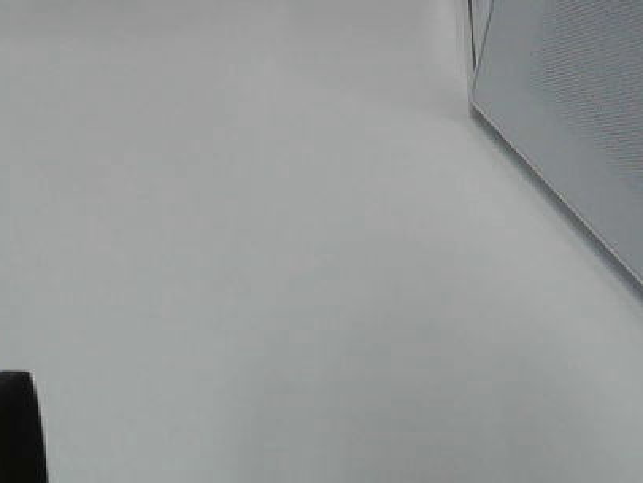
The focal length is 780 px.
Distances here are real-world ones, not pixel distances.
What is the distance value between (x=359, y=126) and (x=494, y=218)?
118mm

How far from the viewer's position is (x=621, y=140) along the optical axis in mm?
420

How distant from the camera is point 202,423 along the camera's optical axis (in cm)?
38.4

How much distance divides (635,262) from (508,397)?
0.12 m

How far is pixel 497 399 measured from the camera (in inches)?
15.56

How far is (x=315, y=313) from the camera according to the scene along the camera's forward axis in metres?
0.43

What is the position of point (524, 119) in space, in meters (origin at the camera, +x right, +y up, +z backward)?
(0.132, 0.079, -0.502)

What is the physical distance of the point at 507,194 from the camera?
1.623 ft

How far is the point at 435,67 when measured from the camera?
1.924 feet

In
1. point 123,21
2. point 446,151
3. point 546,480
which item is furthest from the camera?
point 123,21

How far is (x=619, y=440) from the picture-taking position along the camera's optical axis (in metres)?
0.38

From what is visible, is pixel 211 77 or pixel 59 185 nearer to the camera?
pixel 59 185

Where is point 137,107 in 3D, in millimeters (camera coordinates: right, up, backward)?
(-126, 93, -546)

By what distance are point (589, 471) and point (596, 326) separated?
8.7 centimetres

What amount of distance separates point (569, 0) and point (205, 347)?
276mm

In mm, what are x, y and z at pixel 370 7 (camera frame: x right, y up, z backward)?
(41, 193, -640)

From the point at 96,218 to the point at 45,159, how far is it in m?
0.07

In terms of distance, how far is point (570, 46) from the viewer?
17.29 inches

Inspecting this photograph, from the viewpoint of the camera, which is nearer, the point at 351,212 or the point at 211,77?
the point at 351,212

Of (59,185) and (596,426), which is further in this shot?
(59,185)

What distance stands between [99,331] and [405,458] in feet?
0.56

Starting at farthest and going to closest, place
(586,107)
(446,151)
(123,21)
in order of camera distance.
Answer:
(123,21) → (446,151) → (586,107)

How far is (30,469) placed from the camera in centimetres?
11.9
